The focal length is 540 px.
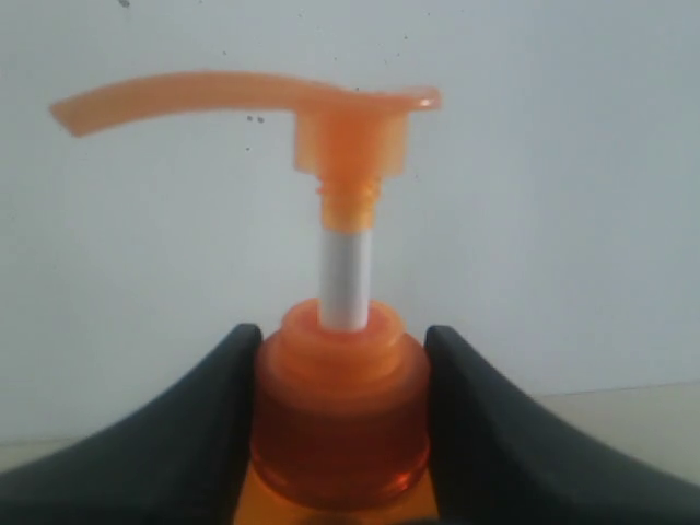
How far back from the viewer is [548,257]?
1.852 feet

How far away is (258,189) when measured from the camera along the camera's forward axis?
0.498 metres

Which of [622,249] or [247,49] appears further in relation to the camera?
[622,249]

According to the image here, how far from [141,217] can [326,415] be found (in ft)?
1.432

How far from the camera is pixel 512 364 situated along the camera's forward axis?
0.604 m

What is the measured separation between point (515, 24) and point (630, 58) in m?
0.119

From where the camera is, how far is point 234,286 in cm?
52.7

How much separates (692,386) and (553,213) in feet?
1.012

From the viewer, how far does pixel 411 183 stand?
0.516 meters

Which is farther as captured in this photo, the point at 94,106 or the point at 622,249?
the point at 622,249

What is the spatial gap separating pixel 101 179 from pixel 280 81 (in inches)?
7.08

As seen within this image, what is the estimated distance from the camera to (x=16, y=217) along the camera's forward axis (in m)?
0.477

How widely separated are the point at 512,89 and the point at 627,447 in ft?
1.236

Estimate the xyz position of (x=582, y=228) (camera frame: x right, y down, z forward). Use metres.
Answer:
(0.242, -0.011, 0.558)

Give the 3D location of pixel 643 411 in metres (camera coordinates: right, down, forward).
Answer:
(0.331, 0.194, 0.608)

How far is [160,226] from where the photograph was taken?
0.498 meters

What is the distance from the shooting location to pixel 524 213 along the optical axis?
54.4cm

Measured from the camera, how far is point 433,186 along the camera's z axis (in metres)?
0.521

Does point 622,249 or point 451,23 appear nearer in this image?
point 451,23

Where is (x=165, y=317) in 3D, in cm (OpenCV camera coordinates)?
(-17.8, 7.7, 52.8)

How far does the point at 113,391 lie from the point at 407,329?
306 mm
